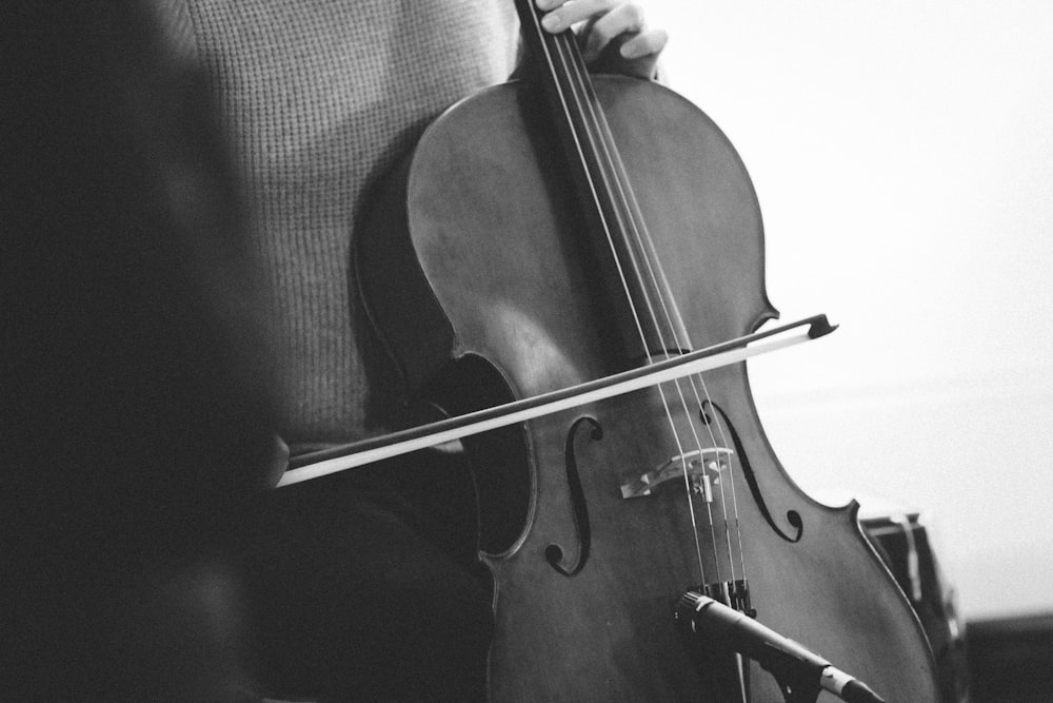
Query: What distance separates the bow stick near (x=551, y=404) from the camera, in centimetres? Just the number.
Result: 103.5
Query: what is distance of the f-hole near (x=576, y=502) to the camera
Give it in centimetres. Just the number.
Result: 105.0
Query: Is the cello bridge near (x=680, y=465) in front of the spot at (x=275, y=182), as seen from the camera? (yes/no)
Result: yes
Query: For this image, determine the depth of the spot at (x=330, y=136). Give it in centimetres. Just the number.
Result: 128.5
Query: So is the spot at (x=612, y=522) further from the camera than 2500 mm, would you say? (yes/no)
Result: no
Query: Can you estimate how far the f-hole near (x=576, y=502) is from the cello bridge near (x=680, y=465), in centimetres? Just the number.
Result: 9.4
